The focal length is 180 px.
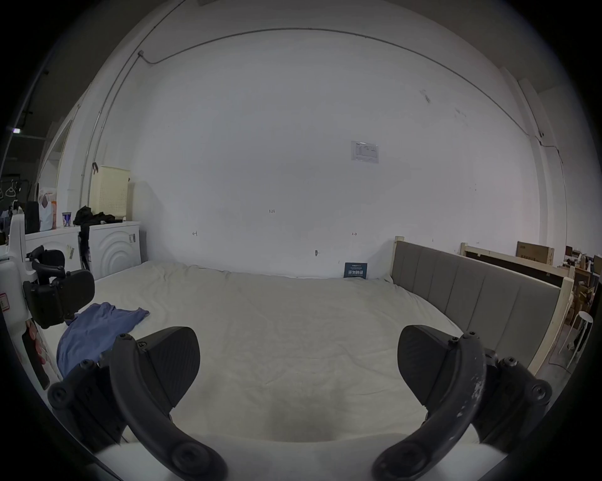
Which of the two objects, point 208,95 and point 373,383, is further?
point 208,95

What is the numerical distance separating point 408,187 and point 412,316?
3.414 ft

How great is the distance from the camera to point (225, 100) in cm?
114.4

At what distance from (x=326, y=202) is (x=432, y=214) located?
943 millimetres

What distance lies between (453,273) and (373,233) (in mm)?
737

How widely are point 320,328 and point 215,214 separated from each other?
1.120m

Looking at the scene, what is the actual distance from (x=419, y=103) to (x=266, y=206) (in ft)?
5.874

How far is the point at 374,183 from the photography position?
4.058 ft

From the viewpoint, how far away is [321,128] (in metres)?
1.189

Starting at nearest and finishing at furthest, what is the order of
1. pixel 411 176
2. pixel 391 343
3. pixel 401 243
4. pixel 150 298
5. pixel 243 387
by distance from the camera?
pixel 243 387 → pixel 391 343 → pixel 150 298 → pixel 401 243 → pixel 411 176

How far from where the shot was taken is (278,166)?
48.36 inches

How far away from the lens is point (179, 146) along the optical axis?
119.9cm

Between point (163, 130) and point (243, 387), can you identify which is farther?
point (163, 130)

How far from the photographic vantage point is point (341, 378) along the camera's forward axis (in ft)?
1.245

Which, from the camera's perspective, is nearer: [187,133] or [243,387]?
[243,387]

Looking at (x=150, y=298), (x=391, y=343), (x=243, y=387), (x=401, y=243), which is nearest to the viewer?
(x=243, y=387)

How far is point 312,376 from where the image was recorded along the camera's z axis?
1.275ft

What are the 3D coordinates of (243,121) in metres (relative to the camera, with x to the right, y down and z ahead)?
(-0.463, -0.963, 1.177)

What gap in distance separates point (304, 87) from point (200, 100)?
96.4 centimetres

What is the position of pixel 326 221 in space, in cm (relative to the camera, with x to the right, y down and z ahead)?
(18.3, -13.9, 127.3)

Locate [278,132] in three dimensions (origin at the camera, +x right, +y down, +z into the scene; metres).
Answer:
(-0.176, -0.834, 1.193)

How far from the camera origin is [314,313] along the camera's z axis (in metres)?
0.738

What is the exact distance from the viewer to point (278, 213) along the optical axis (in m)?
1.267
